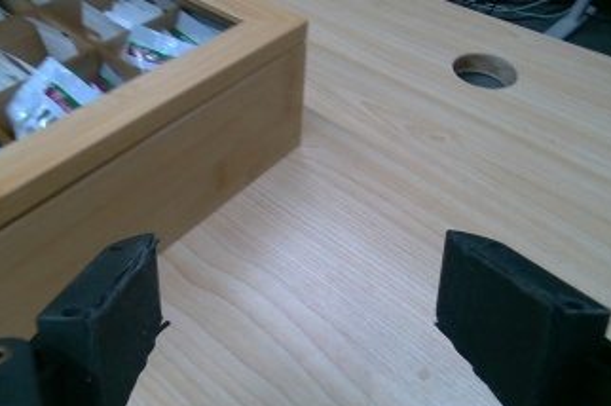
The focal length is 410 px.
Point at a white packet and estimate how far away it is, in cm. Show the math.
Position in the image: (54, 92)
Opposite edges: (6, 113), (74, 76)
Apparent size = √((74 - 6)² + (113 - 76)²) = 77 px
True size ≈ 3.9 cm
Depth = focal length × true size / apparent size = 410 × 3.9 / 77 = 20.8 cm
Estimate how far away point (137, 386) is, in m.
0.19
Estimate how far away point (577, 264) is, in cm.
22.2
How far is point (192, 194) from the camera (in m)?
0.22
